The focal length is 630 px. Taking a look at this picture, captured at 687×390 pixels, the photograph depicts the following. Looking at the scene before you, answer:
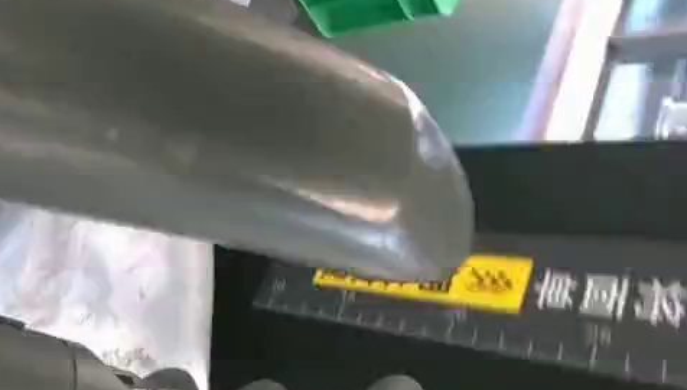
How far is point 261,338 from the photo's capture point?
0.28 metres

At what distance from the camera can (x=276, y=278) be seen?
30.2 centimetres

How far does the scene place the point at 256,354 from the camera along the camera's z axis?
0.28 metres

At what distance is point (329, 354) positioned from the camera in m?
0.26

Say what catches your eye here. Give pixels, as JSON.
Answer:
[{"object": "bag", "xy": [72, 279]}]
